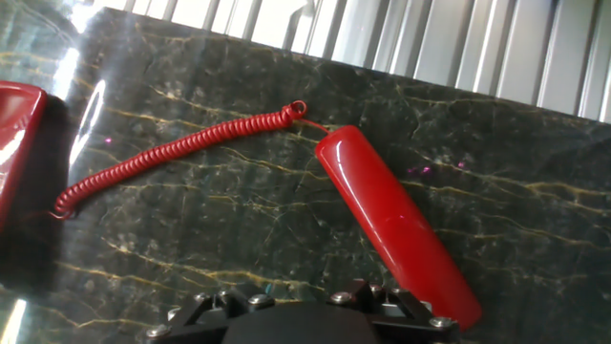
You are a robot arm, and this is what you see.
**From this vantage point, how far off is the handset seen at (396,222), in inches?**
Around 14.0 inches.

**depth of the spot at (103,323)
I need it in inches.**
15.2 inches or so.

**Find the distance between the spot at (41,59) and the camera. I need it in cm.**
I'd estimate 41.7 centimeters.

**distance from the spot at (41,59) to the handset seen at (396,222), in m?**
Approximately 0.367 meters.

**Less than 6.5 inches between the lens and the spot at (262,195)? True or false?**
False

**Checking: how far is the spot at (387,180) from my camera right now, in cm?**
Its depth is about 36.4 centimeters.

